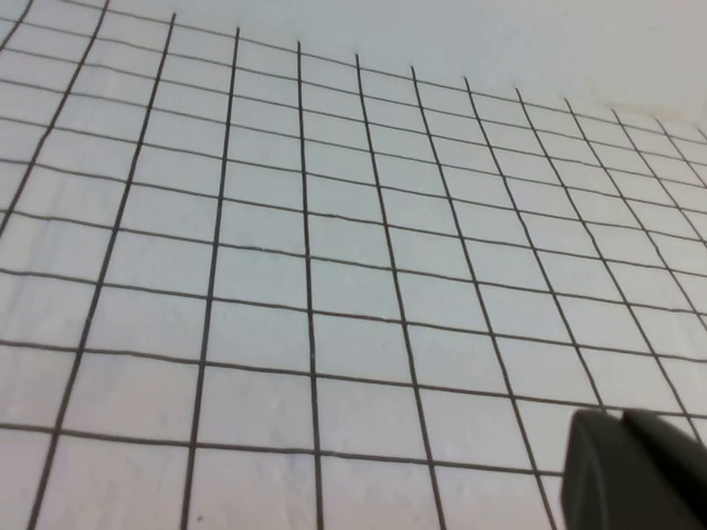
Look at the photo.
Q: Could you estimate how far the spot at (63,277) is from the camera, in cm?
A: 28.2 cm
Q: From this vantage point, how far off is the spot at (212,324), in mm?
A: 286 mm
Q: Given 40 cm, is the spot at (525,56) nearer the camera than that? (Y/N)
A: N
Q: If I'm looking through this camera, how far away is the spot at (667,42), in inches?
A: 20.8 in
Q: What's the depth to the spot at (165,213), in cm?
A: 32.7 cm
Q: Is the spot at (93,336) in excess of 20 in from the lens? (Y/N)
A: N
